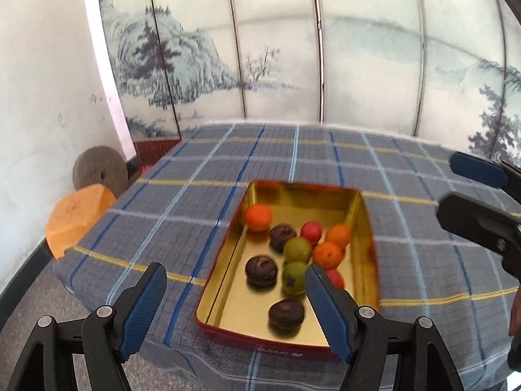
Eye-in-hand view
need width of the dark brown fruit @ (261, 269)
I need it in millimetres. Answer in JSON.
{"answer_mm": 38}
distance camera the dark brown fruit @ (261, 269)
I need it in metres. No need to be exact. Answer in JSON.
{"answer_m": 0.25}
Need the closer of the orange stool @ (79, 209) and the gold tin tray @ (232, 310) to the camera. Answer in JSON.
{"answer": "gold tin tray"}
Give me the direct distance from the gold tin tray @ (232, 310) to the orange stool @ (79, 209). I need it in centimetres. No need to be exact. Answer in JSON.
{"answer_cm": 79}
